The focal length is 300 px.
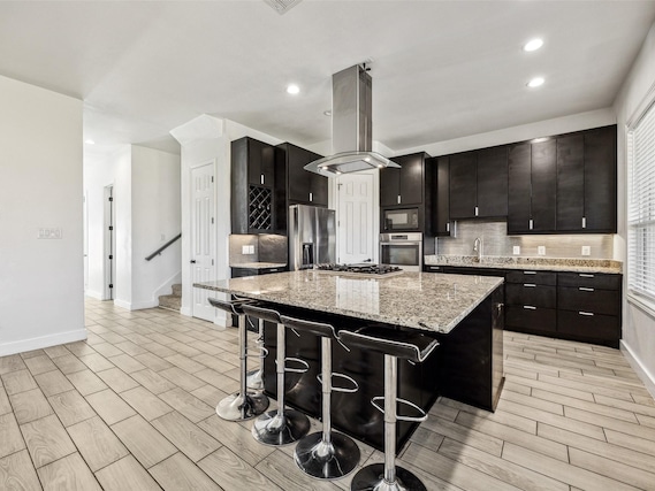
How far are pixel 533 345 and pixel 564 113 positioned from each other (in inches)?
117

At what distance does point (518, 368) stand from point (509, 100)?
298 cm

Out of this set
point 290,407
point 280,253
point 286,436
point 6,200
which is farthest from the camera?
point 280,253

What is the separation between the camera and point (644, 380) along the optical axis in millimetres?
2455

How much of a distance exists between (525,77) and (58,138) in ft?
16.8

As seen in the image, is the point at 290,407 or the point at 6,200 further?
the point at 6,200

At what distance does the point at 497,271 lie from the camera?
399 cm

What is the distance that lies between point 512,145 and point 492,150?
0.25 meters

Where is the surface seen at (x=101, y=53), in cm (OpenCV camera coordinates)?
(-206, -175, 270)

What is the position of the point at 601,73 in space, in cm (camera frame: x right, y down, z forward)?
(269, -170, 297)

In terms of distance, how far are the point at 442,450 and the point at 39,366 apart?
3.50 metres

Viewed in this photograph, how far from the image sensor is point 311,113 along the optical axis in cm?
395

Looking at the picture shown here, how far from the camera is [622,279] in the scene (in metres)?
3.22

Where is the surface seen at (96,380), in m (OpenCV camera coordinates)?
(-1.94, 1.13, 2.48)

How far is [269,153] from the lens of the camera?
4.32 m

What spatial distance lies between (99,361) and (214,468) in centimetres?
211

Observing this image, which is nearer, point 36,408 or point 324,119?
point 36,408

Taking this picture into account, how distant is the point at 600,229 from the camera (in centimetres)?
359

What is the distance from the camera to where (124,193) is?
5220 mm

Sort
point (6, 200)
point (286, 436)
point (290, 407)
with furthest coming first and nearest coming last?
point (6, 200)
point (290, 407)
point (286, 436)

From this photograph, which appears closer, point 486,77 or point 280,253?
point 486,77

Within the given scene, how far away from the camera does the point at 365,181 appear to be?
5.09 m

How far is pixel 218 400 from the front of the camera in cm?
217
